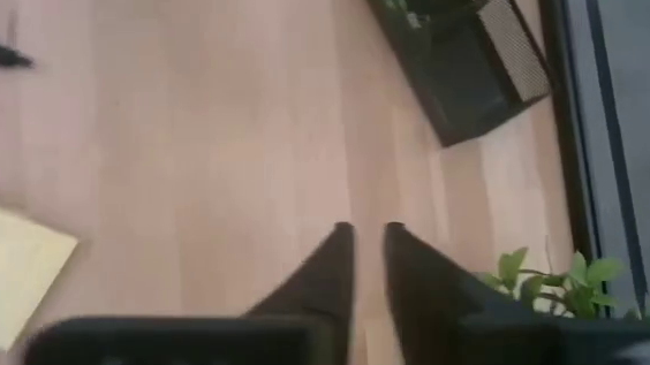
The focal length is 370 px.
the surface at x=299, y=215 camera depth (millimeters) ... 310
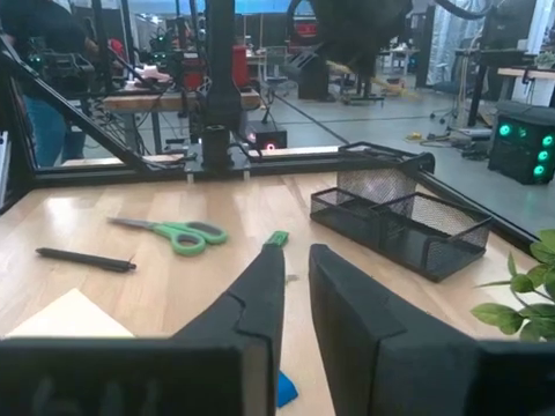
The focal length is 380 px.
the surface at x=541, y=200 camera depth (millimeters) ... 2767
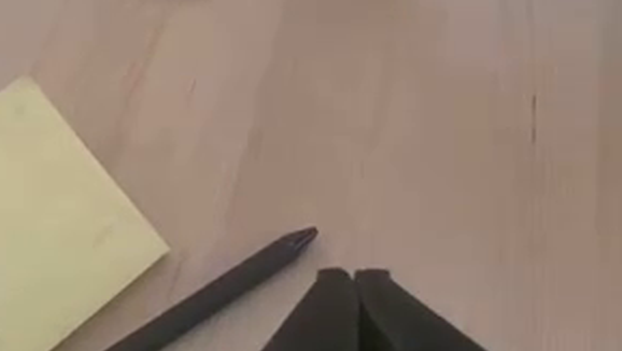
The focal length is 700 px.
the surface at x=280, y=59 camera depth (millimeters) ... 300
